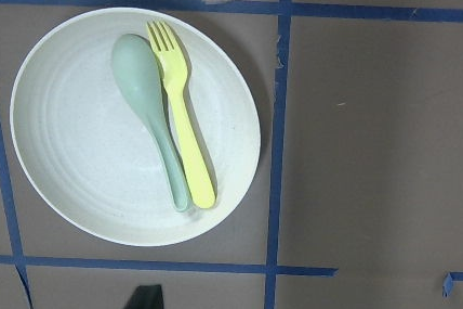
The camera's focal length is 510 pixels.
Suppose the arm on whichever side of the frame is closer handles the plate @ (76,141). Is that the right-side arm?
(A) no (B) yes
A
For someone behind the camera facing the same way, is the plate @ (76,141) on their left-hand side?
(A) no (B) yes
B
